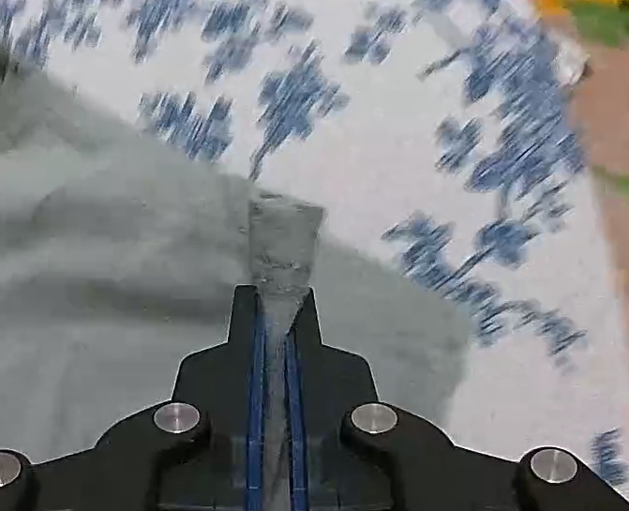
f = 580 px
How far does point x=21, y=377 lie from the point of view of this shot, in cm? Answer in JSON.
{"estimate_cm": 12.8}
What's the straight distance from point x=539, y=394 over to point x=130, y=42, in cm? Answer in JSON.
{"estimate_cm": 19.7}
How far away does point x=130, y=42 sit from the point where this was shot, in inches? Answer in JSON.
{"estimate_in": 8.6}
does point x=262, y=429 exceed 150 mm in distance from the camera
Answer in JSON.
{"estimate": false}
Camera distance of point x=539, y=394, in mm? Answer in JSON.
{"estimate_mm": 140}
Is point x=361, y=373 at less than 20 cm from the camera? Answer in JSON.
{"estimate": true}
